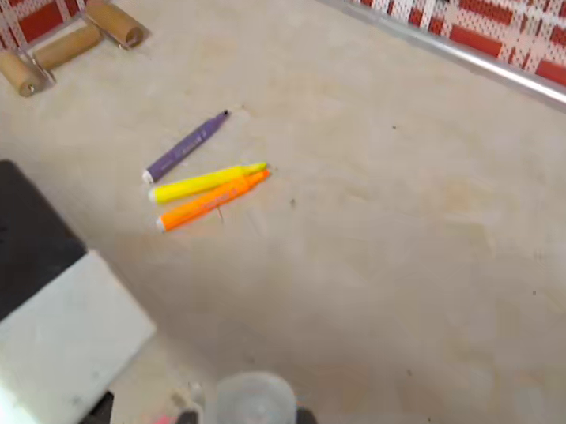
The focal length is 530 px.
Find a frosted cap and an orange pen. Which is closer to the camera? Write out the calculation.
Frosted cap: at (254, 396), depth ≈ 8.3 cm
Orange pen: at (234, 189), depth ≈ 54.6 cm
Compare the depths: 8.3 < 54.6
Answer: frosted cap
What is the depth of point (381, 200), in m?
0.526
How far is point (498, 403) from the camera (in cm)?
40.0
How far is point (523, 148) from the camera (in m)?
0.553
